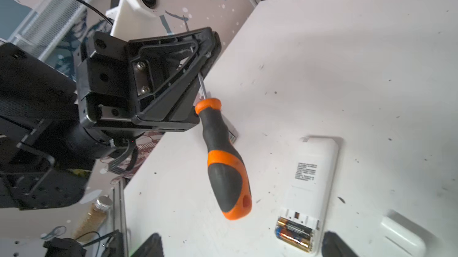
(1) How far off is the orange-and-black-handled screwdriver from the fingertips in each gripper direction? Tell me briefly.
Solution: Approximately 0.9cm left, 0.1cm up and 4.3cm forward.
